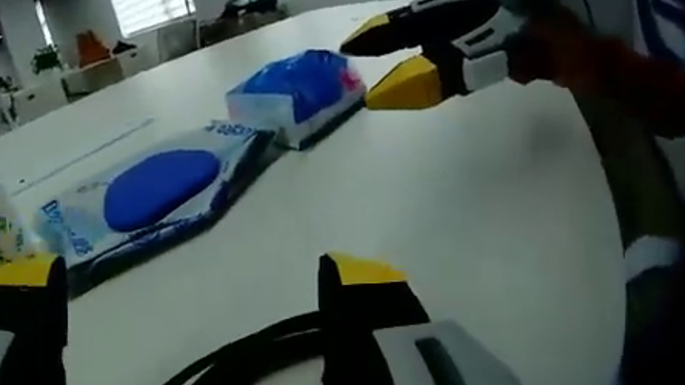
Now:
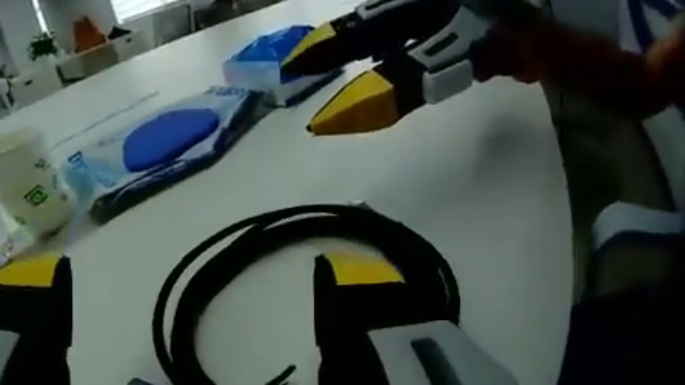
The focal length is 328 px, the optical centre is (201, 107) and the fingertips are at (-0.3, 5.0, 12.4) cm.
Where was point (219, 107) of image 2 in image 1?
[221, 150]
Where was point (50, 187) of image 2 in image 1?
[12, 250]
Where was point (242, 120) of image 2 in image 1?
[247, 170]
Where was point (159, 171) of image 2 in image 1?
[142, 237]
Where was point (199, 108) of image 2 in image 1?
[197, 150]
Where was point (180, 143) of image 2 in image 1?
[173, 197]
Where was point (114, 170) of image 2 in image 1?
[93, 226]
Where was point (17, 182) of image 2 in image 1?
out of view
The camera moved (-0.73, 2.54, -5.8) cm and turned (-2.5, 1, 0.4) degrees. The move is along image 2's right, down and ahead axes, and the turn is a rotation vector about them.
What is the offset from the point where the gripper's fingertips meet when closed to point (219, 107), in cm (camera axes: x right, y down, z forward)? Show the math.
Same point in image 1: (221, 150)
Lens distortion: small
Without the rotation = (221, 150) rotated by (2.5, -1, -0.4) degrees = (215, 135)
Parallax in y = 135 − 107 = 28 px
Pixels from centre = 135 − 107 = 28 px
Depth = (focal length × move down − pixels from centre × move ahead) ÷ parallax = (328 × 2.54 − 28 × (-5.8)) ÷ 28 = (833.12 − (-162.4)) ÷ 28 = 995.52 ÷ 28 = 35.6 cm
Right of the camera = (x − centre x) × depth ÷ focal length = (219 − 201) × 35.6 ÷ 328 = 2.0 cm
Down from the camera = (y − centre y) × depth ÷ focal length = (107 − 107) × 35.6 ÷ 328 = 0.0 cm
Offset = (right, down, depth) − fingertips = (2.0, 0.0, 35.6) − (-0.3, 5.0, 12.4) = (2.3, -5.0, 23.2) cm
Between the fingers? no
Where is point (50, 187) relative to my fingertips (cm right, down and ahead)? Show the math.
Same point in image 1: (12, 250)
Lens distortion: too large to triangulate
Depth ≈ 24.0 cm
Right of the camera ≈ -12.3 cm
Down from the camera ≈ 6.4 cm
Offset = (right, down, depth) − fingertips = (-12.3, 6.4, 24.0) − (-0.3, 5.0, 12.4) = (-12.0, 1.4, 11.6) cm
Between the fingers? no
